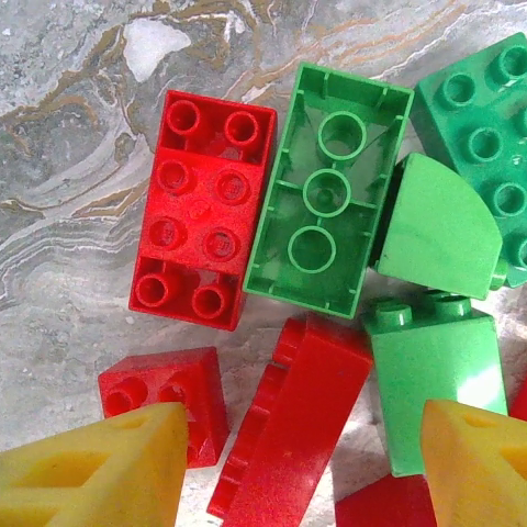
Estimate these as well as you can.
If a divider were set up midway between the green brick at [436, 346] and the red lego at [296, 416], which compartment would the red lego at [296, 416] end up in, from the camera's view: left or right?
left
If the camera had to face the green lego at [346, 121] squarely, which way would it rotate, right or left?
right
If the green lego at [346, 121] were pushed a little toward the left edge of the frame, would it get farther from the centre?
no
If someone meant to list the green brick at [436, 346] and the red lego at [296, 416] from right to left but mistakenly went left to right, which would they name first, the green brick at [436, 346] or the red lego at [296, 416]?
the red lego
